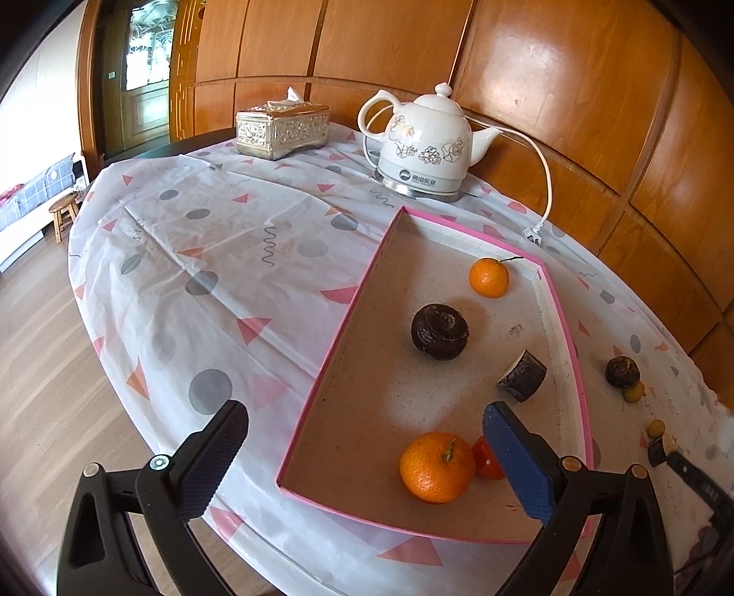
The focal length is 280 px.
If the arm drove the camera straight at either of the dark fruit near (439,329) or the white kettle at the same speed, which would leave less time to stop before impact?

The dark fruit.

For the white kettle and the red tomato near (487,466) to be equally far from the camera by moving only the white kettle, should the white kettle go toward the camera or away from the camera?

Toward the camera.

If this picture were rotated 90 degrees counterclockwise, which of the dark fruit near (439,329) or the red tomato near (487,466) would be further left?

The dark fruit.

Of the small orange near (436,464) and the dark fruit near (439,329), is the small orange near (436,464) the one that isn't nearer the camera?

No.

